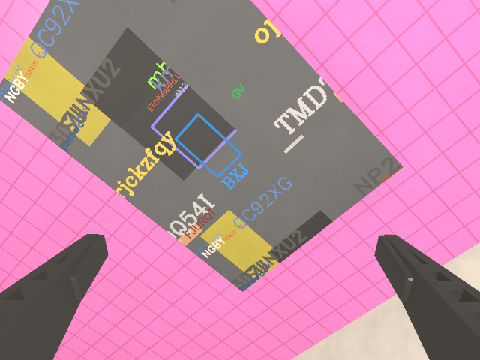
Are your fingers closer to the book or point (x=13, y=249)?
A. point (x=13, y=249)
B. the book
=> B.
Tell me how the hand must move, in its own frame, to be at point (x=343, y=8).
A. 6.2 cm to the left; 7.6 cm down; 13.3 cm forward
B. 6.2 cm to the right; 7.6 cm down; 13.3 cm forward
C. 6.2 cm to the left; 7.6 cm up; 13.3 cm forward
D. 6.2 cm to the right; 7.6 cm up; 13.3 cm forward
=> D.
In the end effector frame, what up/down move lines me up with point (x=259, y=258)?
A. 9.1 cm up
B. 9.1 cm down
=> B.
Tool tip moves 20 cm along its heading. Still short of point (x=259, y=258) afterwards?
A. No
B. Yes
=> A.
